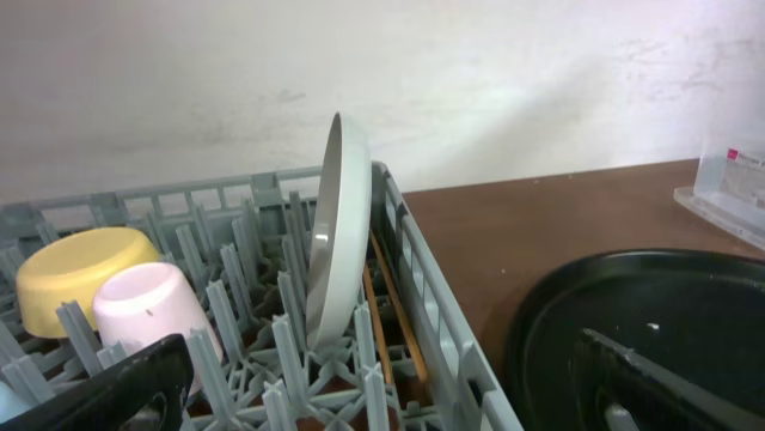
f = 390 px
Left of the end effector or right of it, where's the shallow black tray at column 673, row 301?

right

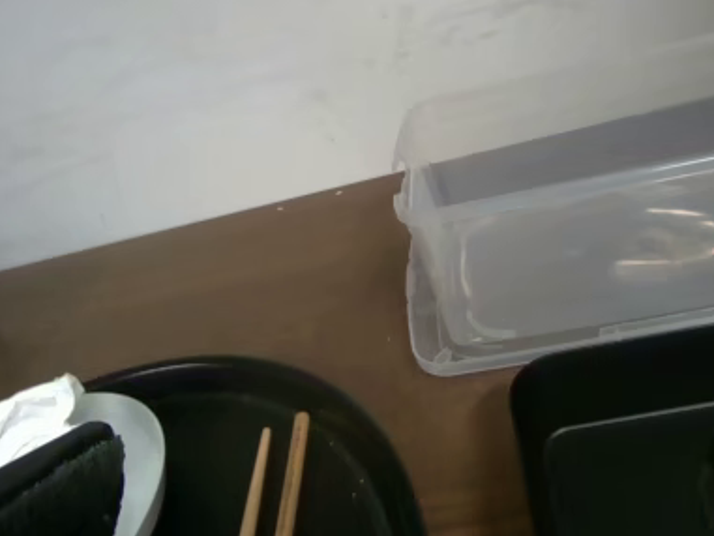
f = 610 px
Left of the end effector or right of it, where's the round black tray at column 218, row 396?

left

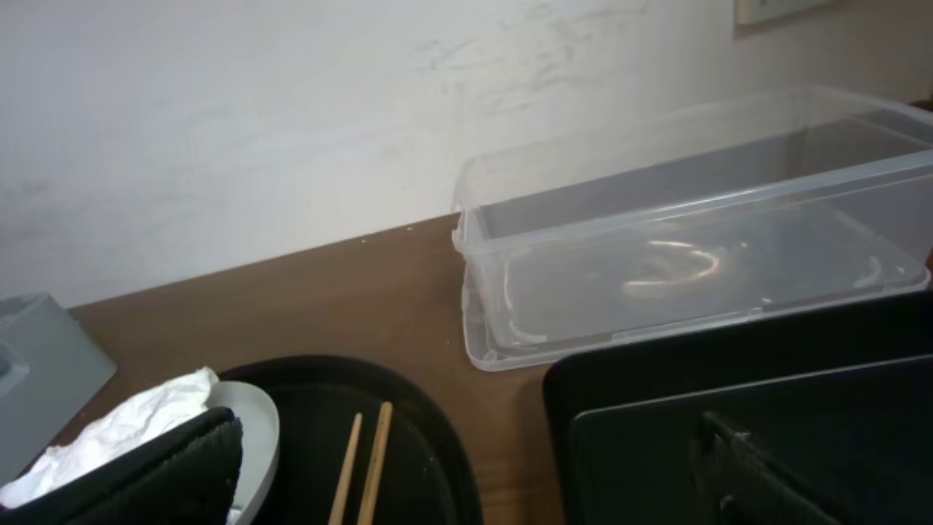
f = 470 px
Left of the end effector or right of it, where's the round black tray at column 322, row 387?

left

